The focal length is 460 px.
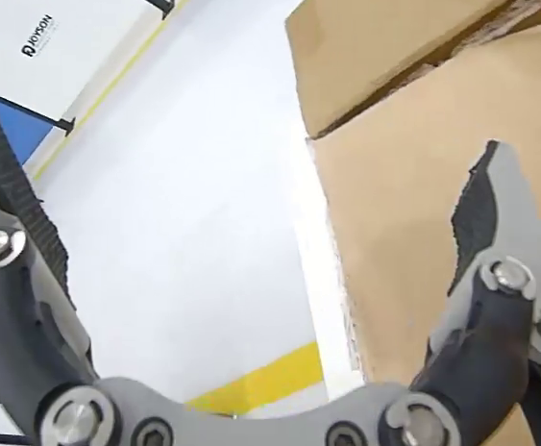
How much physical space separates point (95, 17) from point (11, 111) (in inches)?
41.60

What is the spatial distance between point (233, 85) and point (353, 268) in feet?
6.243

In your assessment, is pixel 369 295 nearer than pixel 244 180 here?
Yes

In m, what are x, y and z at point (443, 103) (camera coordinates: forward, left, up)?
(0.204, -0.078, 0.053)

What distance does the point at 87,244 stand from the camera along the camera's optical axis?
2.547 meters

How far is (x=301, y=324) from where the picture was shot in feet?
4.445

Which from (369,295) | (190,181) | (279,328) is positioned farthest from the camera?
(190,181)

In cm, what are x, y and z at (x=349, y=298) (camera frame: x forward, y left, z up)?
(21.0, -3.3, -3.1)

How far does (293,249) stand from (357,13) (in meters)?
1.215

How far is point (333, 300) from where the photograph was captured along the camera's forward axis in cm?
40.7

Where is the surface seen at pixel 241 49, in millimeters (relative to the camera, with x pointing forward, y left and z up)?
(2029, 129, 791)

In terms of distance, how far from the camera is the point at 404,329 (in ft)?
0.621

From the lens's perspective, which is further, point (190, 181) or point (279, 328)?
point (190, 181)

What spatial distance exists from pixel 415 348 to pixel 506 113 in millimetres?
98

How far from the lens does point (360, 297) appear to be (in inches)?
8.07

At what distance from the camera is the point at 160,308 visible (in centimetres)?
186.7

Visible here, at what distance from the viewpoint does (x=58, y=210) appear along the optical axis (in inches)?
121.53

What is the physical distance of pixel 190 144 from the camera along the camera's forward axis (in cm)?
209.9

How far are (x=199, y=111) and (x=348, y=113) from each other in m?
1.990

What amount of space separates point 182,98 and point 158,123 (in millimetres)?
211

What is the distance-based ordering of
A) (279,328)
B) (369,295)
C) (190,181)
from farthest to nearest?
(190,181), (279,328), (369,295)

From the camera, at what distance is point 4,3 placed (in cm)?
264.2
